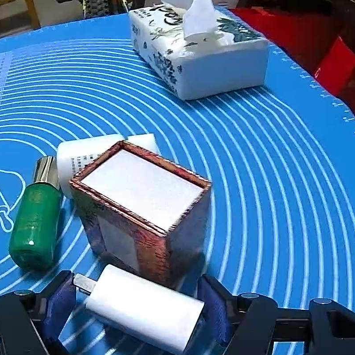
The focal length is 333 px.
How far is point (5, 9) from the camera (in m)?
2.07
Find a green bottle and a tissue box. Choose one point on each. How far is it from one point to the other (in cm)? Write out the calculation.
Green bottle: at (34, 221), depth: about 18.6 cm
Tissue box: at (198, 57), depth: about 25.1 cm
Difference across the image: about 17.1 cm
Depth difference = 25.1 - 18.6 = 6.5 cm
Total distance = sqrt(difference across the image^2 + depth difference^2) = sqrt(17.1^2 + 6.5^2) = 18.3 cm
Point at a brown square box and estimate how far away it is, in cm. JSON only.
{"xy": [145, 204], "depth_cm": 14.1}
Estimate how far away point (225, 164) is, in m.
0.23
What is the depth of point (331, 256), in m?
0.18
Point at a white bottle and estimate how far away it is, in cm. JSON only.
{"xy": [81, 155], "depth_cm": 19.6}
